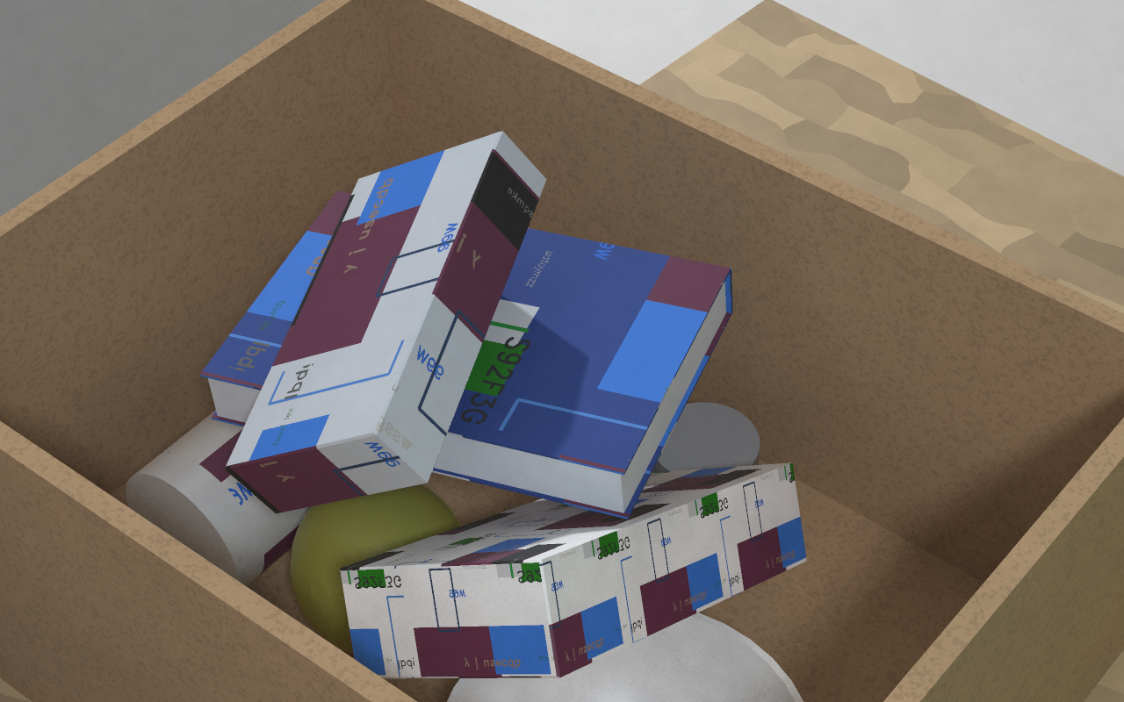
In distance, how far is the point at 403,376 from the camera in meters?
0.74

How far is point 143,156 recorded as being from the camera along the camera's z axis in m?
0.86

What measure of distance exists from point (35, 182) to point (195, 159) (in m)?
0.49

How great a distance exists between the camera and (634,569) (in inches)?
29.85

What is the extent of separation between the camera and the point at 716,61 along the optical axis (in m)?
1.18

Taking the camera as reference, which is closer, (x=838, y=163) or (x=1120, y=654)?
(x=1120, y=654)

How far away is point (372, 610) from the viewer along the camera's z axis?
0.76 m

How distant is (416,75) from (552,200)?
0.09 m

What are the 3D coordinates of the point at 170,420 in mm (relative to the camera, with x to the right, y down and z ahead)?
(-175, 31, 960)

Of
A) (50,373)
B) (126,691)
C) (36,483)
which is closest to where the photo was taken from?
(36,483)

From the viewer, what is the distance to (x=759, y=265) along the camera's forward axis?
0.89 m

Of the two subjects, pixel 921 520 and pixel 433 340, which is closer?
pixel 433 340

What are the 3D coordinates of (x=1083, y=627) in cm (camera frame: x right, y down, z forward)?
(19.5, 10.4, 80.4)

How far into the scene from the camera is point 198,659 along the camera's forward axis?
2.402 feet

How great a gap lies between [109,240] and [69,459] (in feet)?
0.34

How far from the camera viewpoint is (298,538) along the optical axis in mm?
858

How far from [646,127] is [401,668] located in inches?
10.17
